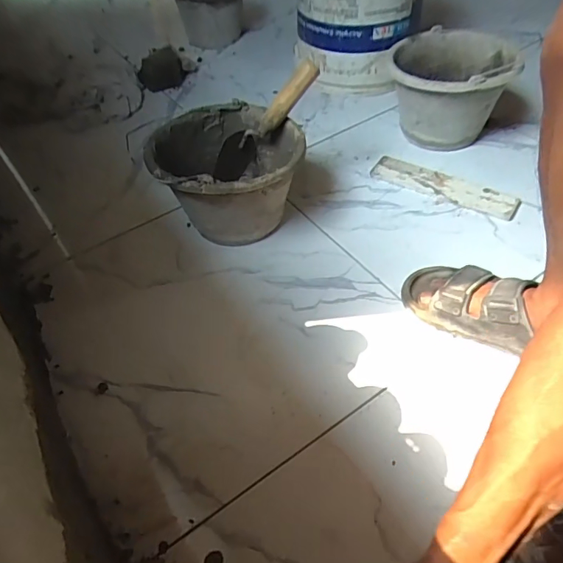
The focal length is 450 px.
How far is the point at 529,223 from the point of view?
0.77 meters

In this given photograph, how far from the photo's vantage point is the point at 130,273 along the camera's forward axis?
0.74 metres

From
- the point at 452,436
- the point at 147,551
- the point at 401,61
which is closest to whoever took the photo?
the point at 147,551

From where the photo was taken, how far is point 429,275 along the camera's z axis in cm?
67.4

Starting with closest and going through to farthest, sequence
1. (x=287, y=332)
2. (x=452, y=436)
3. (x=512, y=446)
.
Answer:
(x=512, y=446)
(x=452, y=436)
(x=287, y=332)

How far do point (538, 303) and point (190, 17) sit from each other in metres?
1.15

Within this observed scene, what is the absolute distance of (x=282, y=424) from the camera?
0.57 meters

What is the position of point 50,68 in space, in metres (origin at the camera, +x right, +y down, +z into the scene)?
(-0.662, -0.609, 1.301)

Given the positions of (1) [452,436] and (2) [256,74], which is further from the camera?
(2) [256,74]

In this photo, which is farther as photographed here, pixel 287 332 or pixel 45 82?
pixel 45 82

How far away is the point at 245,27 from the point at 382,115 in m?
0.57

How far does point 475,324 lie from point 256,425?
1.034ft

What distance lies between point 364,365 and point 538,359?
304mm

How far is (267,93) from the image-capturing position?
3.751ft

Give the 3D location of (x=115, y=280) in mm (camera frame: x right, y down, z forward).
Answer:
(-269, -2, 735)

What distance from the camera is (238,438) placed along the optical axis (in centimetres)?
56.2

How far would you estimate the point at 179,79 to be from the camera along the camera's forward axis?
1224 millimetres

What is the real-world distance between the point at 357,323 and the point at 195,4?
986 mm

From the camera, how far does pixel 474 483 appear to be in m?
0.32

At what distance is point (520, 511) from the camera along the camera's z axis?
306 millimetres

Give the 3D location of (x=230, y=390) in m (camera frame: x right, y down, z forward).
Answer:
(-0.068, 0.146, 0.606)

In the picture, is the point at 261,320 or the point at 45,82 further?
the point at 45,82

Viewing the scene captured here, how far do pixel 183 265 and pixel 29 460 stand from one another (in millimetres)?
408
